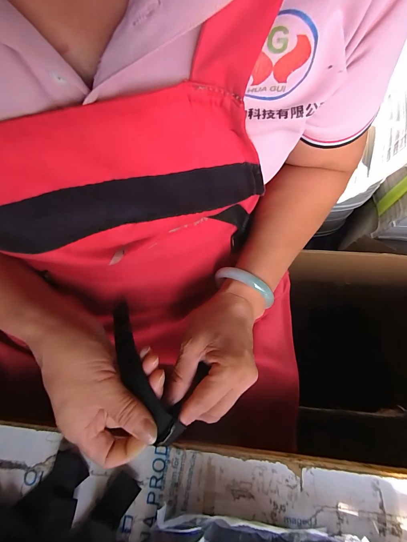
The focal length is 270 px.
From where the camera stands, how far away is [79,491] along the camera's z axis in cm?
25.0

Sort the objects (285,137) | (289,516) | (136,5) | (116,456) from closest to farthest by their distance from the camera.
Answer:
(136,5) → (285,137) → (116,456) → (289,516)

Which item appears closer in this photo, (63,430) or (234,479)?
(63,430)

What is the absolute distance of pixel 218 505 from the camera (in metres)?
0.251

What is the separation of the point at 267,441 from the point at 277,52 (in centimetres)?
38.6

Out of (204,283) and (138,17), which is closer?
(138,17)

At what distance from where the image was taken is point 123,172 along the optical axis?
185mm

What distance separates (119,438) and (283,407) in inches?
8.76

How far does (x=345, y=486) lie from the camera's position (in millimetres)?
258

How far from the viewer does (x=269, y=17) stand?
128 mm

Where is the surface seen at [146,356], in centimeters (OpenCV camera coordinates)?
(-4.9, 7.3, 23.1)

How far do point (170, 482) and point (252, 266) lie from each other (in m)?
0.225

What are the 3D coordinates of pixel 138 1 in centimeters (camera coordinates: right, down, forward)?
(-3.0, -12.3, 12.3)

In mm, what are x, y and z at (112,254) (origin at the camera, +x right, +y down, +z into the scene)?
(-81, -15, 238)

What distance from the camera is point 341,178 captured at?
0.311 meters

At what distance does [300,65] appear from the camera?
0.149 metres

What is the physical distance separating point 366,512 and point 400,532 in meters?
0.029

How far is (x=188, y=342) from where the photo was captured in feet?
0.804

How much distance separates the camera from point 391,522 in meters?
0.246

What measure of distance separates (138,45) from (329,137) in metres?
0.211

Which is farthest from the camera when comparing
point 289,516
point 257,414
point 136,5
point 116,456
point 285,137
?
point 257,414

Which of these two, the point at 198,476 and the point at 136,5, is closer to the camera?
the point at 136,5

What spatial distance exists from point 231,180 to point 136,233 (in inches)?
3.58
